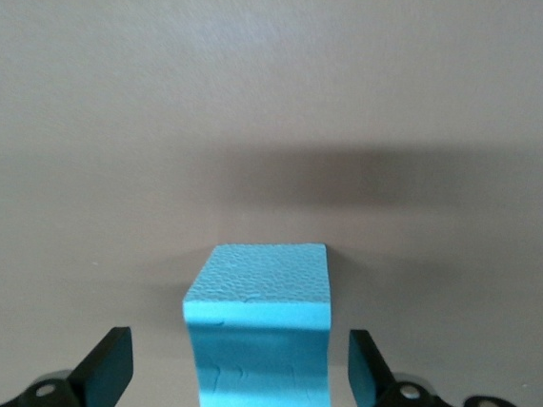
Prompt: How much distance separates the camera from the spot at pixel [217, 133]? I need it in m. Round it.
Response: Somewhere near 0.19 metres.

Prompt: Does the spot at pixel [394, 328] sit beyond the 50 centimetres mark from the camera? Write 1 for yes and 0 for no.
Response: 0

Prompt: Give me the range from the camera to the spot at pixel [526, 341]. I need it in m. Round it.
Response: That's 0.21 metres.

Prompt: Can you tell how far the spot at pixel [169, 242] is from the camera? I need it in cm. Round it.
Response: Approximately 21 centimetres.

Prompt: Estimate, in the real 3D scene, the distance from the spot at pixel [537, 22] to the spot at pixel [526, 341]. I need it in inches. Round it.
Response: About 7 inches.

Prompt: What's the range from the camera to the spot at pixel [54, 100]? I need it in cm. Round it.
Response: It's 20 centimetres away.

